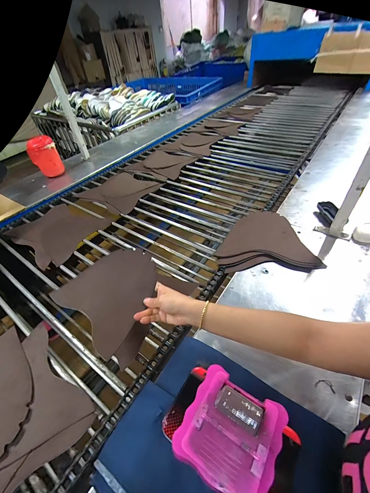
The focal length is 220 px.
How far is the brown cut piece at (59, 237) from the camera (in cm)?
81.5
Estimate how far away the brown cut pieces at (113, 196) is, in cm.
98.6
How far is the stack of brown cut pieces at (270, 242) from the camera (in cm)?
64.6
